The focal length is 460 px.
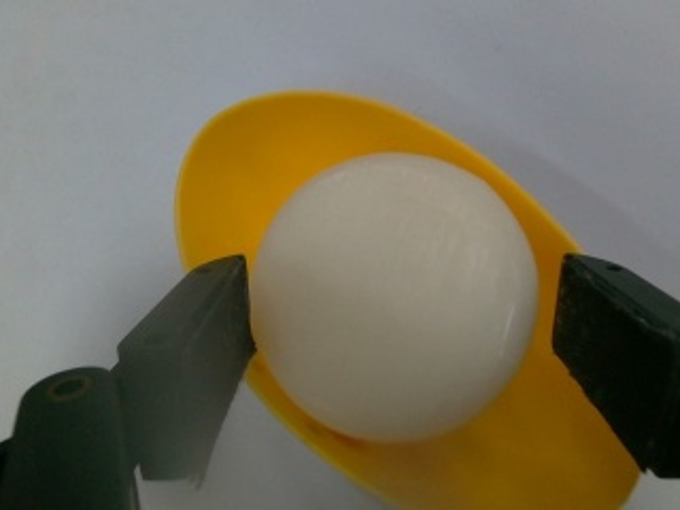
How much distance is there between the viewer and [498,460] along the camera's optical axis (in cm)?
9.0

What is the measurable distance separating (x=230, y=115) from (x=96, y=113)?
10.6cm

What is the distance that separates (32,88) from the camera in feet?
0.70

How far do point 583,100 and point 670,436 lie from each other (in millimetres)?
135

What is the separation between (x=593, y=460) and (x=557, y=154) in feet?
0.37

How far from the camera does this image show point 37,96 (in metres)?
0.21

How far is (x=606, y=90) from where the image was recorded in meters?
0.16

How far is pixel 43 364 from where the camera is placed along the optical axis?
0.18 meters

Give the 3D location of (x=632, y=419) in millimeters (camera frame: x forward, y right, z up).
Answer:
(71, 47, -26)

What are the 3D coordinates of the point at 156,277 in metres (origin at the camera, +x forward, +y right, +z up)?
(0.181, -0.070, -0.009)

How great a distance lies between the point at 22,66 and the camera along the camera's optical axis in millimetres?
218

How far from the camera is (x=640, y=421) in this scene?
0.226 feet

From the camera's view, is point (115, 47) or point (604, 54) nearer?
point (604, 54)

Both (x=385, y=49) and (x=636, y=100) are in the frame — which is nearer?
(x=636, y=100)

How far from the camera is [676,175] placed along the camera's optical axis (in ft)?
0.50

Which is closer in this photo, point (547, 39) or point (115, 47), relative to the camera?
point (547, 39)

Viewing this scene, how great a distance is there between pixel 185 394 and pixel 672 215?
0.527ft

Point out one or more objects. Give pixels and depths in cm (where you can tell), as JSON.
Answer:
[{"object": "bowl", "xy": [232, 158], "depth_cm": 13.5}, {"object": "smooth white ball", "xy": [396, 213]}]
